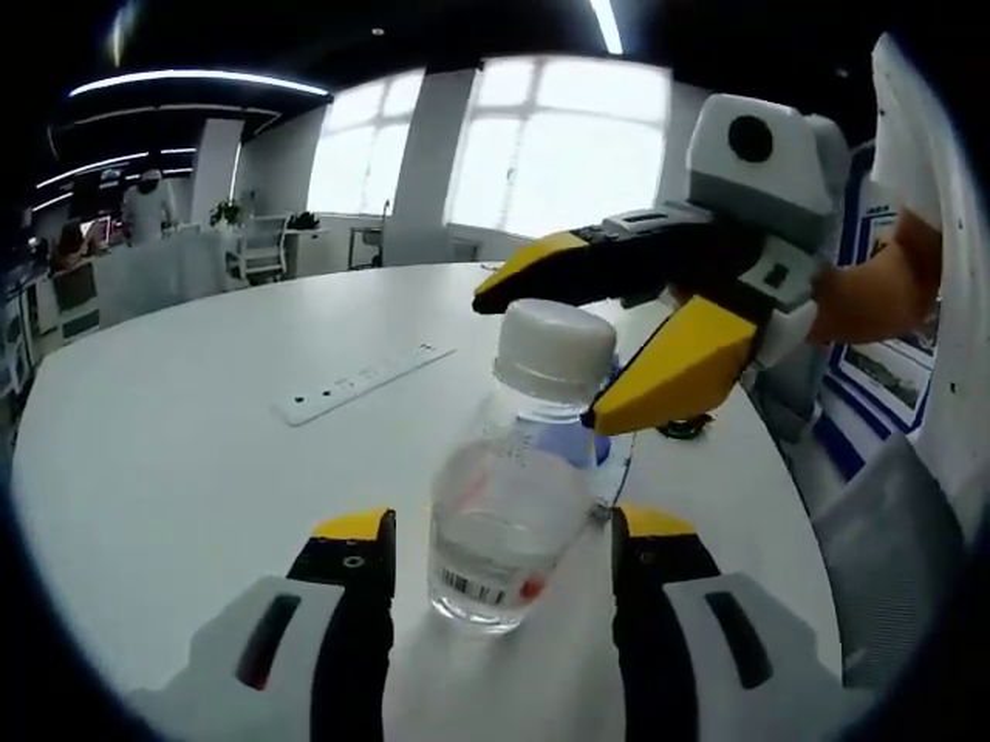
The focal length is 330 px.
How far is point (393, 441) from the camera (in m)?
0.281
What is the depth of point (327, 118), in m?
2.954
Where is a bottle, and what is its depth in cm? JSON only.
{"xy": [514, 498], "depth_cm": 8.7}
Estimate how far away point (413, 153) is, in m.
2.605
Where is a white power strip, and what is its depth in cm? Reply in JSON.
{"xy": [300, 408], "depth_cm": 28.7}
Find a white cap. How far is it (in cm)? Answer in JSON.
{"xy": [554, 347], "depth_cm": 7.7}
